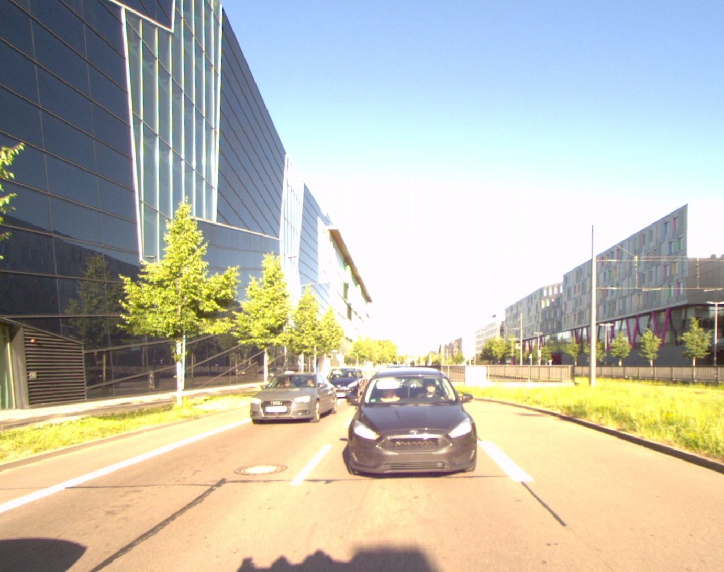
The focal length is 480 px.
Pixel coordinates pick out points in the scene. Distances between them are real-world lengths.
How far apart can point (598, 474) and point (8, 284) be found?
16.8m

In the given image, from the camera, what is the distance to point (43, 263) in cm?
1689

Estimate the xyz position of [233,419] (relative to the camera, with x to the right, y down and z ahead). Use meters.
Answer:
(-4.11, 4.37, 15.27)

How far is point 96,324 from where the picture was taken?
63.1ft

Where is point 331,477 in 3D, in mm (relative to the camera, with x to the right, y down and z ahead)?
(-453, 2871, 6823)

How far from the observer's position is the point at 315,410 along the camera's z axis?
12413 mm

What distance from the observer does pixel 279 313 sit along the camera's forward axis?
82.3 ft

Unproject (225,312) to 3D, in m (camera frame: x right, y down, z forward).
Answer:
(-4.67, 1.04, 17.16)

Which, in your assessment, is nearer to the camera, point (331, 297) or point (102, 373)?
point (102, 373)

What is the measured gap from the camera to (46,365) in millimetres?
18733

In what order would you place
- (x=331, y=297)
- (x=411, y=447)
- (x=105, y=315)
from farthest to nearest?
(x=331, y=297)
(x=105, y=315)
(x=411, y=447)

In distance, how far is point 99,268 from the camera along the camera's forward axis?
64.9 feet

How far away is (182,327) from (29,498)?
9667 millimetres

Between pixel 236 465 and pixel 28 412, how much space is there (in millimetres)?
11274

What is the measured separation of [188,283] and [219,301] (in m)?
1.28

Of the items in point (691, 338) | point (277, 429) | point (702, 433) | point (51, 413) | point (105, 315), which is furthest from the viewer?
point (691, 338)

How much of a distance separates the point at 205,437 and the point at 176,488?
191 inches

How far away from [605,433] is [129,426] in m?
11.9

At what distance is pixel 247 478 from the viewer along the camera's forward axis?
7.04 meters

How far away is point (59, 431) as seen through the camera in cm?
1156

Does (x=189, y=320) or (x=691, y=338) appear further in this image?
(x=691, y=338)

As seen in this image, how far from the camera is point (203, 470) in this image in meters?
7.66

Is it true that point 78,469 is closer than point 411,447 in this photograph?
No
